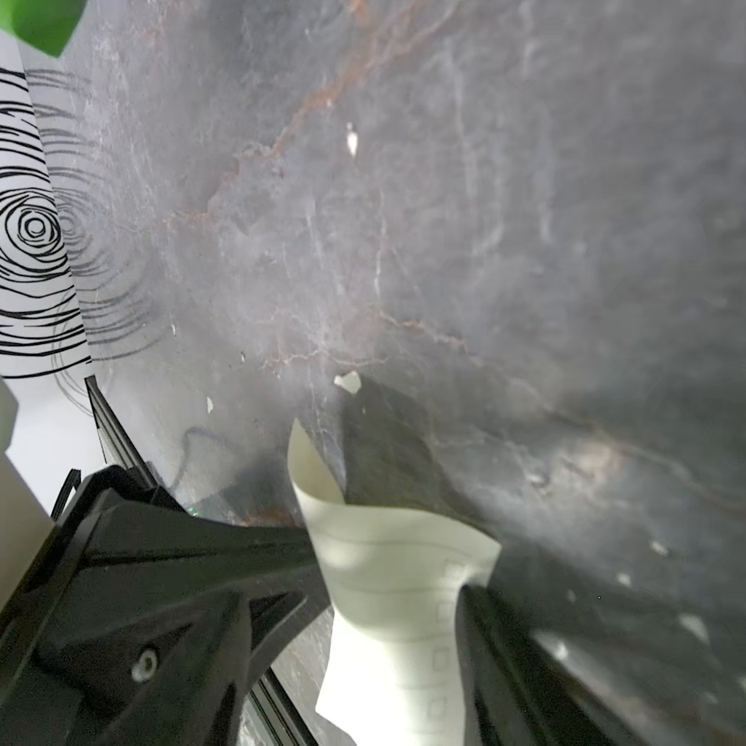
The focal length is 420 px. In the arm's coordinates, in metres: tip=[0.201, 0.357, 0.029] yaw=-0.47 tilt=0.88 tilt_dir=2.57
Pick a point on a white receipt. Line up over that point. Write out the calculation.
White receipt: pixel (399, 557)
Spot straight below the gripper: (398, 576)
Offset right in the picture ≈ -0.001 m
Offset up in the picture ≈ 0.005 m
Picture right, in the arm's axes = (cos(yaw), sin(yaw)) = (cos(-0.47), sin(-0.47)) = (0.892, -0.453)
Picture up, in the arm's axes = (-sin(yaw), cos(yaw)) = (0.453, 0.892)
Move = offset right · picture right + offset up · picture up = -0.001 · (0.892, -0.453) + 0.005 · (0.453, 0.892) = (0.001, 0.005) m
Goal = tip + move = (0.201, 0.357) + (0.001, 0.005) = (0.202, 0.362) m
Length of the move = √(0.001² + 0.005²) = 0.005 m
Lined up already (within 0.02 m)? 0.005 < 0.02, so yes
